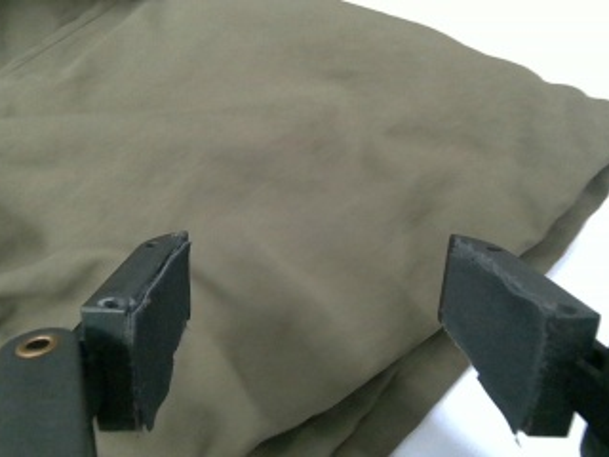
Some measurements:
Query: The point at 290,25 is how far from the camera, in millimeters? Digits only.
Result: 202
Query: The point at 250,227 is how far from the camera, in millimeters? Digits only.
Result: 150
Query: The point at 259,185 is how far from the camera, in millimeters? Digits only.
Result: 163
Query: The point at 48,278 is how far from the camera, in millimeters? Digits only.
Result: 145
Query: The point at 126,155 is how far from the camera, in millimeters? Digits only.
Result: 173
Query: The point at 545,292 is how far from the camera, in millimeters? Digits only.
Result: 72
Query: Estimate depth: the point at 294,63. I need it in millimeters. Digits only.
Result: 193
Query: I'd like to know the distance between the point at 545,292 and the point at 294,63. I need it in millimeters. Digits only.
Result: 156
